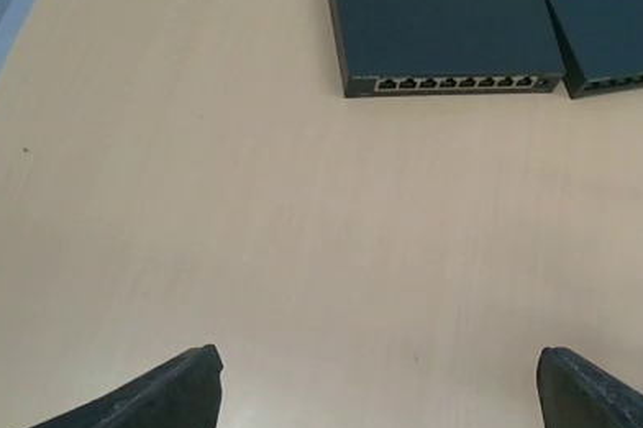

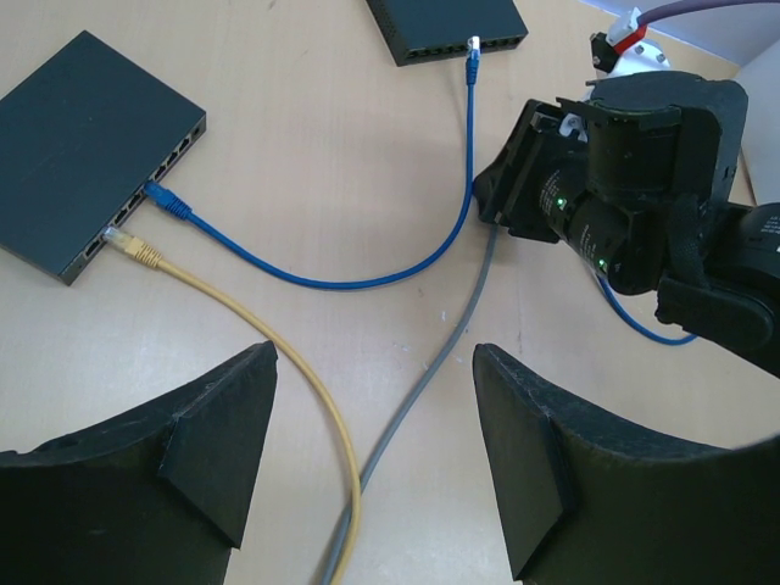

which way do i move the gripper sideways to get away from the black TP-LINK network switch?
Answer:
right
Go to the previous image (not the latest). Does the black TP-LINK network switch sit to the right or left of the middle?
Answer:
right
